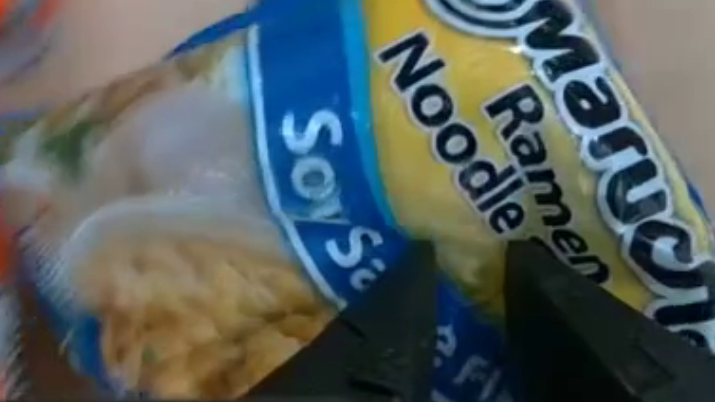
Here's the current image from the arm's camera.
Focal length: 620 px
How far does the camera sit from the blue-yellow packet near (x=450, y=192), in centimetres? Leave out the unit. 9.7
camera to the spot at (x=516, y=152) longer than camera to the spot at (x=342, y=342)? Yes.
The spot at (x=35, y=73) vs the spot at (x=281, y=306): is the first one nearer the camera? No.
